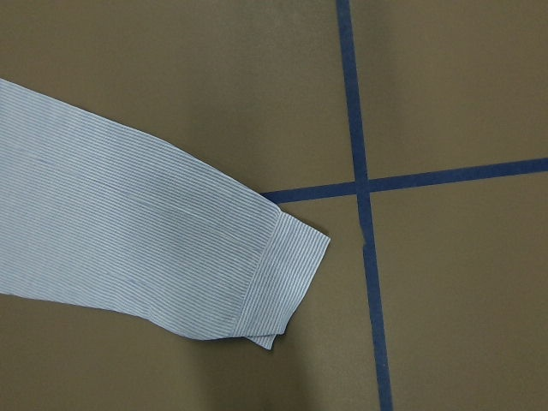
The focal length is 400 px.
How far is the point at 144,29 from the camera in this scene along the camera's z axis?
31.0cm

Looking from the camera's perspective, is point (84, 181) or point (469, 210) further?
point (84, 181)

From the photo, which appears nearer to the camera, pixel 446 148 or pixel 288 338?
pixel 446 148

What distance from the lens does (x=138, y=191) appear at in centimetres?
31.9

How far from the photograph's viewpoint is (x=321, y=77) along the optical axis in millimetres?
301

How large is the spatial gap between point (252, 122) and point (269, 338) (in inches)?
6.69

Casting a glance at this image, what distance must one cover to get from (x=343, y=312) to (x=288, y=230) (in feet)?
0.256

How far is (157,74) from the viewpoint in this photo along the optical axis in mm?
312

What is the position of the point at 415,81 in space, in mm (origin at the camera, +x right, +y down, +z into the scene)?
(105, -91, 295)

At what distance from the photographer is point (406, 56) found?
11.61 inches

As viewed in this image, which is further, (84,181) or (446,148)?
(84,181)

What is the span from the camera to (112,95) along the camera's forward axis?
31.6cm

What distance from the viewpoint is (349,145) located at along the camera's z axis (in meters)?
0.303

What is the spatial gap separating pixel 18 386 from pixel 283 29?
370 mm

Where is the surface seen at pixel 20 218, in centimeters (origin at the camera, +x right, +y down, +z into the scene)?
(-21.1, 1.2, 32.9)

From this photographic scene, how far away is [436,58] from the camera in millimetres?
293

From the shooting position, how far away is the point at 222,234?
1.039ft

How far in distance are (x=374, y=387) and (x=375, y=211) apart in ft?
0.460

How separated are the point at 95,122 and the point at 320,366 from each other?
0.266m

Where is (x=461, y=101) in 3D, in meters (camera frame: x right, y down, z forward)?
(0.139, -0.076, 0.294)

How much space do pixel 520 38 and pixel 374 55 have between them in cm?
10.5
